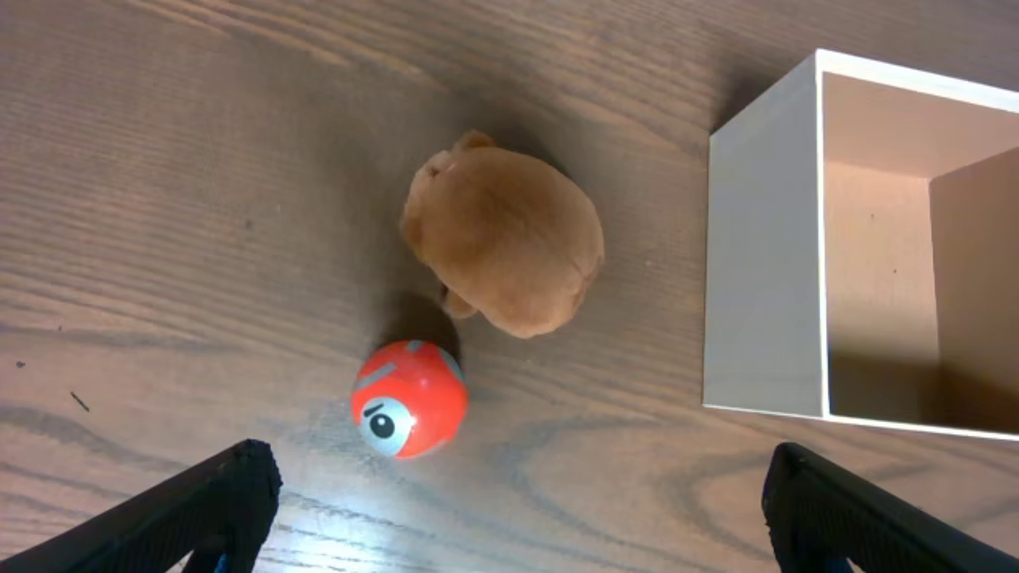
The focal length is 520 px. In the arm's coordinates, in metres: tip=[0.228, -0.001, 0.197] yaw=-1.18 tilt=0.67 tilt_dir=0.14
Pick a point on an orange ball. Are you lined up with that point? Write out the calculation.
Orange ball: at (408, 397)
Spot straight below the gripper: (446, 418)
Gap right in the picture ≈ -0.018 m
Gap up in the picture ≈ 0.009 m
Picture right, in the arm's axes = (cos(yaw), sin(yaw)) = (cos(-1.18), sin(-1.18)) = (0.381, -0.925)
Picture up, in the arm's axes = (-sin(yaw), cos(yaw)) = (0.925, 0.381)
Move = gap right × picture right + gap up × picture up = -0.018 × (0.381, -0.925) + 0.009 × (0.925, 0.381) = (0.001, 0.020) m
Target = tip + move = (0.228, -0.001) + (0.001, 0.020) = (0.229, 0.019) m
Distance to move = √(0.001² + 0.020²) = 0.02002 m
Lined up (within 0.02 m)? 0.02002 ≥ 0.02, so no
